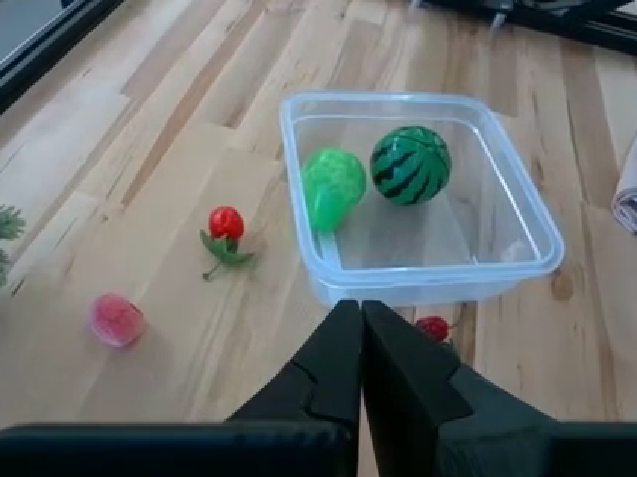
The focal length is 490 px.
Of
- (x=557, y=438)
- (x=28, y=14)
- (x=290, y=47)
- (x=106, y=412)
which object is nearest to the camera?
(x=557, y=438)

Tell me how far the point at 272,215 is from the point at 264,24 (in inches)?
10.94

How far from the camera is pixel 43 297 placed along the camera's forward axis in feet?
1.021

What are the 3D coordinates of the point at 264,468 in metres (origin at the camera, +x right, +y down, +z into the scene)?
(-0.004, 0.017, 0.035)

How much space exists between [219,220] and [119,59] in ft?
0.783

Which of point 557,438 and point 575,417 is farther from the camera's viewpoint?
point 575,417

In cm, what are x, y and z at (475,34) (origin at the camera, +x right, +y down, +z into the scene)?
(19.3, -25.1, 59.9)

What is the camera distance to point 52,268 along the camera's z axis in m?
0.324

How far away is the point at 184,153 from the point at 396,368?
365 mm

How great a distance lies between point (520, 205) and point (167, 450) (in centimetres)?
34.4

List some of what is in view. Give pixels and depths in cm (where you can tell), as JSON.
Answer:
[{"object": "melon ball", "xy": [411, 164], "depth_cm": 35.7}, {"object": "tupperware", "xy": [501, 273]}]

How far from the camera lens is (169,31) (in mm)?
512

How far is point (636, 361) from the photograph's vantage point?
0.340 m

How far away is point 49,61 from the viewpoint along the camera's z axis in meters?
0.445

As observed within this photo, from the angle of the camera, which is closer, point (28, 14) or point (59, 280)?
point (59, 280)

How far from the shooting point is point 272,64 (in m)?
0.502

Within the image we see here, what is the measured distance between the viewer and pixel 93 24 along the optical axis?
19.40 inches

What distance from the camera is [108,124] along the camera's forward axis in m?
0.414
